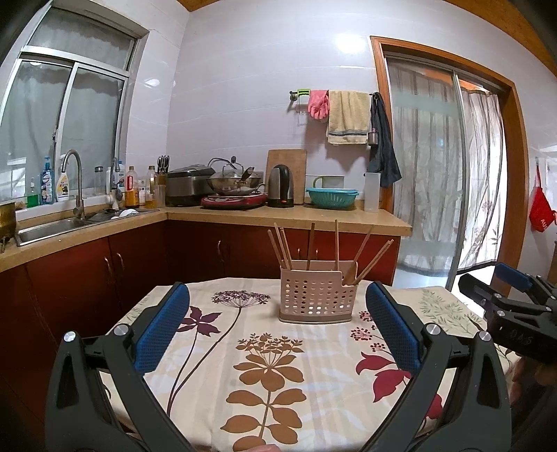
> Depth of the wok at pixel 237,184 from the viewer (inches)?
Depth: 42.4 in.
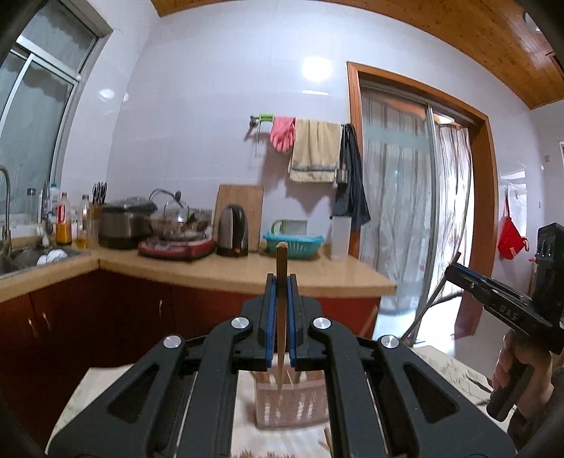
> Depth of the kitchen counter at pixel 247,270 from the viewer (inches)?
Depth: 29.7 in.
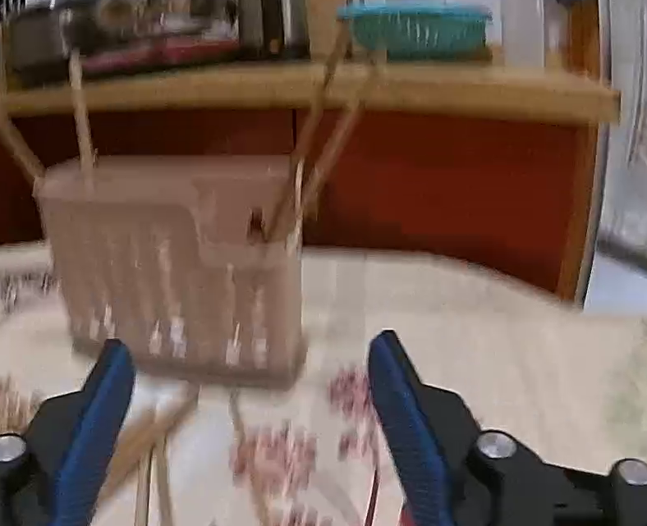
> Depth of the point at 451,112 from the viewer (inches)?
Depth: 21.8 in.
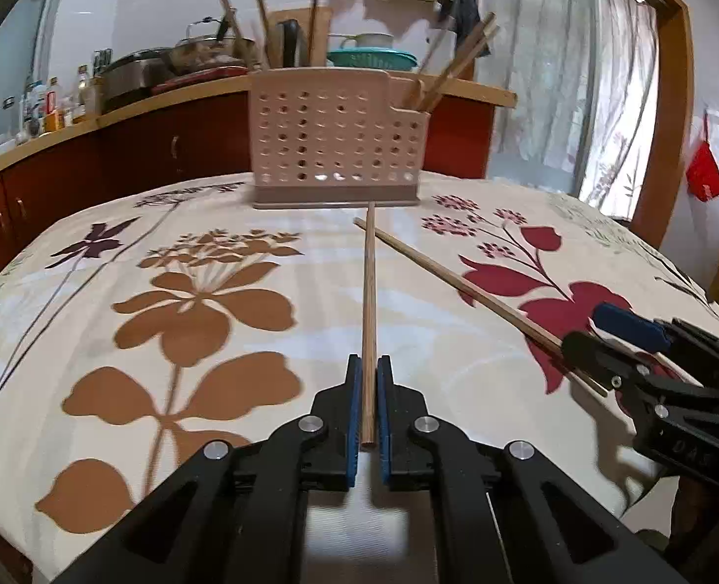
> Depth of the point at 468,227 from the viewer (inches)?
Depth: 11.3 in.
